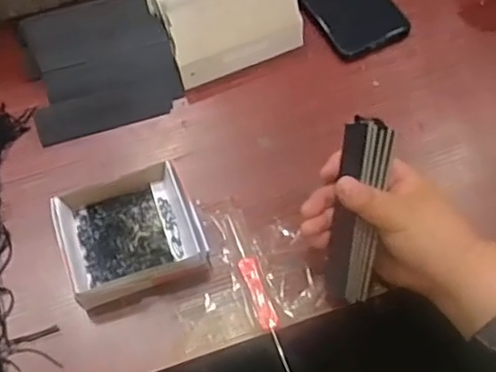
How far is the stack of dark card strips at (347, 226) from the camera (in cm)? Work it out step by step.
Edge pixels: (371, 117), (342, 306)
True span ~ 14.3 cm
Apparent span = sqrt((371 - 342)**2 + (306 - 117)**2) = 191 px
Focal length ~ 610 px
Depth = focal length * true span / apparent span = 610 * 14.3 / 191 = 45.7 cm
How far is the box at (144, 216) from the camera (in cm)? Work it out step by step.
Edge pixels: (62, 257), (196, 214)
True span ~ 12.1 cm
Apparent span = sqrt((196 - 62)**2 + (257 - 214)**2) = 141 px
Depth = focal length * true span / apparent span = 610 * 12.1 / 141 = 52.3 cm
